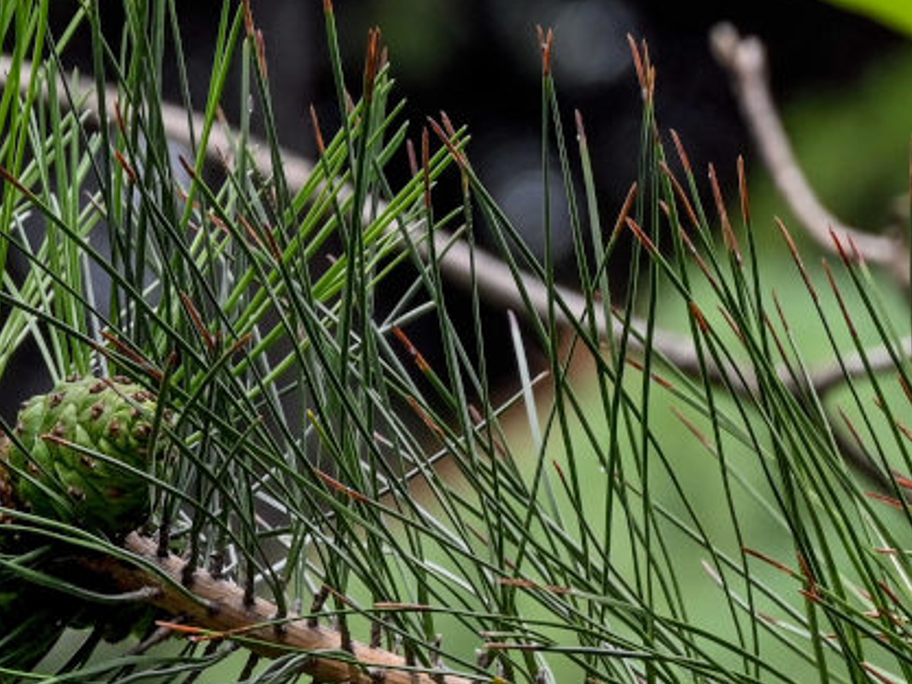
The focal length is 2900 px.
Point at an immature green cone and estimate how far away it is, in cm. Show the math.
Location: (88, 451)
Opposite edges: (84, 379), (97, 532)
Size in the image = sqrt((97 - 84)**2 + (532 - 379)**2) = 154 px
True size ~ 2.7 cm
Depth = focal length * true size / size in the image = 2900 * 2.7 / 154 = 50.8 cm
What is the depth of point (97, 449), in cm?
50.9
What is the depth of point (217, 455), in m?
0.527
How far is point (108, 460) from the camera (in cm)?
50.5
